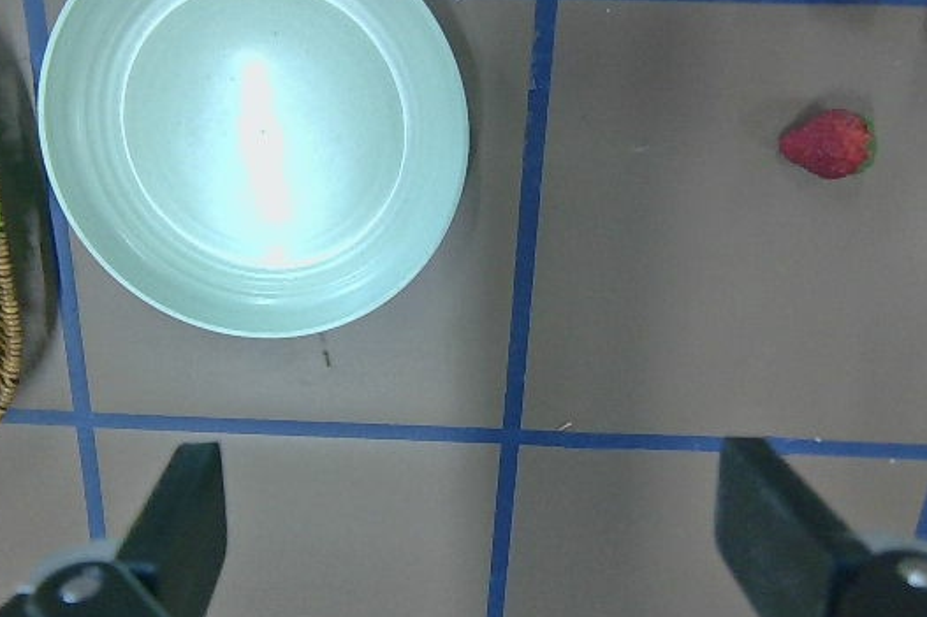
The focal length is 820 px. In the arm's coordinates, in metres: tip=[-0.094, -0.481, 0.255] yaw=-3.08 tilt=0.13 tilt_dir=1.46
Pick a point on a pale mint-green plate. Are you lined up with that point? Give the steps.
Pale mint-green plate: pixel (255, 116)
Going straight down, the gripper lands at: (456, 172)
Gap right in the image ≈ -0.095 m
Gap up in the image ≈ 0.025 m
Image right, in the arm's axes = (cos(yaw), sin(yaw)) = (cos(-3.08), sin(-3.08)) = (-0.998, -0.062)
Image up, in the arm's axes = (-sin(yaw), cos(yaw)) = (0.062, -0.998)
Move = gap right × image right + gap up × image up = -0.095 × (-0.998, -0.062) + 0.025 × (0.062, -0.998) = (0.096, -0.019) m
New position = tip + move = (-0.094, -0.481) + (0.096, -0.019) = (0.002, -0.500) m
Length of the move = √(0.096² + (-0.019)²) = 0.098 m
Lined up (within 0.02 m)? 0.098 ≥ 0.02, so no
